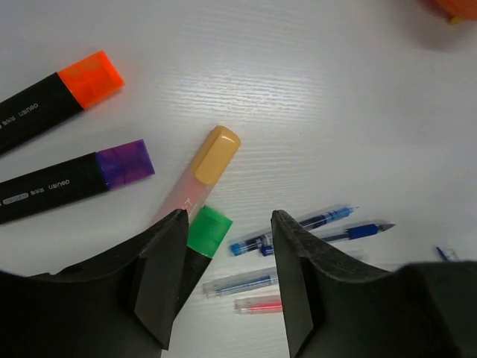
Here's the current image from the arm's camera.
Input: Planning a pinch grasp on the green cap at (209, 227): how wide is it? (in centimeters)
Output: 2.5 centimetres.
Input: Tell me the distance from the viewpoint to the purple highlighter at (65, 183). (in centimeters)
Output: 18.1 centimetres.
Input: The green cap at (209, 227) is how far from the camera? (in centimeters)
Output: 21.1 centimetres.
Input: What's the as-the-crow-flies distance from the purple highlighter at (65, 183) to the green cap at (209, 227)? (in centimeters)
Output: 9.8 centimetres.
